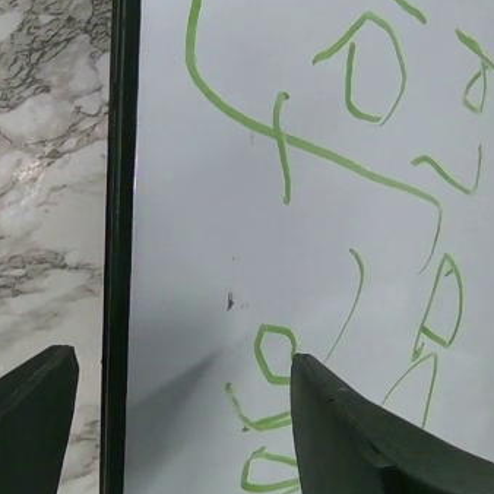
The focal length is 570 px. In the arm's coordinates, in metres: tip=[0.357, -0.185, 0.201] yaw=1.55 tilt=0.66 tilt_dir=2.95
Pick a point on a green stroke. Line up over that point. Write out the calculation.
Green stroke: at (370, 16)
Going straight down, the gripper lands at: (171, 347)
Error right in the picture ≈ 0.070 m
Error up in the picture ≈ 0.098 m
Picture right, in the arm's axes = (cos(yaw), sin(yaw)) = (cos(1.55), sin(1.55)) = (0.021, 1.000)
Picture up, in the arm's axes = (-sin(yaw), cos(yaw)) = (-1.000, 0.021)
Move = error right × picture right + error up × picture up = 0.070 × (0.021, 1.000) + 0.098 × (-1.000, 0.021) = (-0.097, 0.072) m
New position = tip + move = (0.357, -0.185) + (-0.097, 0.072) = (0.260, -0.113) m
Distance to move = √((-0.097)² + 0.072²) = 0.121 m
Lined up to begin with (within 0.02 m)? 0.121 ≥ 0.02, so no
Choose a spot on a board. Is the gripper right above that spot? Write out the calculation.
Board: at (364, 126)
Going straight down, the gripper lands at: (171, 347)
Error right in the picture ≈ 0.071 m
Error up in the picture ≈ 0.063 m
Picture right, in the arm's axes = (cos(yaw), sin(yaw)) = (cos(1.55), sin(1.55)) = (0.021, 1.000)
Picture up, in the arm's axes = (-sin(yaw), cos(yaw)) = (-1.000, 0.021)
Move = error right × picture right + error up × picture up = 0.071 × (0.021, 1.000) + 0.063 × (-1.000, 0.021) = (-0.062, 0.072) m
New position = tip + move = (0.357, -0.185) + (-0.062, 0.072) = (0.295, -0.113) m
Distance to move = √((-0.062)² + 0.072²) = 0.095 m
Lined up (within 0.02 m)? 0.095 ≥ 0.02, so no
